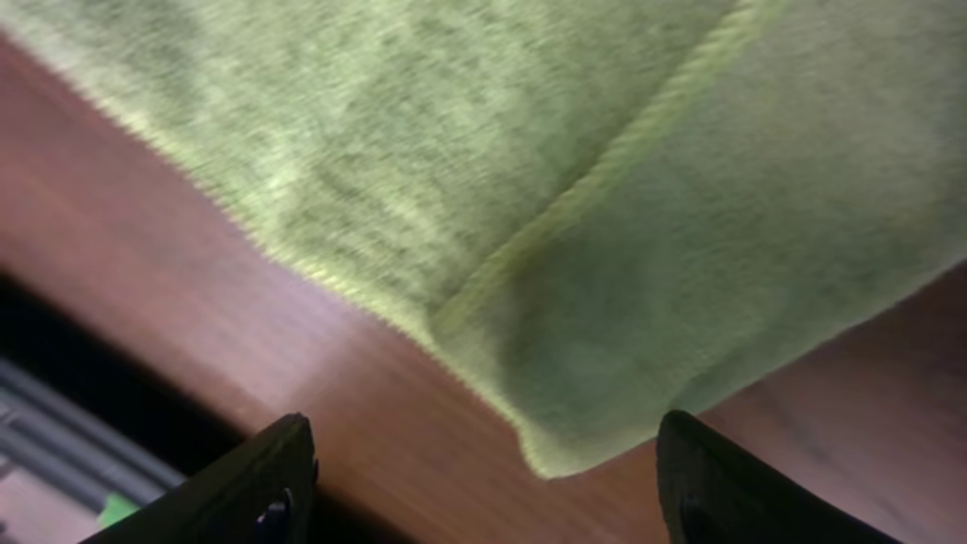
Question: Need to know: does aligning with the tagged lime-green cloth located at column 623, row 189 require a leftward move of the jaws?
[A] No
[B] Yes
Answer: A

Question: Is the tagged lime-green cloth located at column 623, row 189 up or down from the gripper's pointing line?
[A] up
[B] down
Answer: A

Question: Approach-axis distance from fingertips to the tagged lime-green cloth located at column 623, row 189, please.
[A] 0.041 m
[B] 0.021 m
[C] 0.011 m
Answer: B

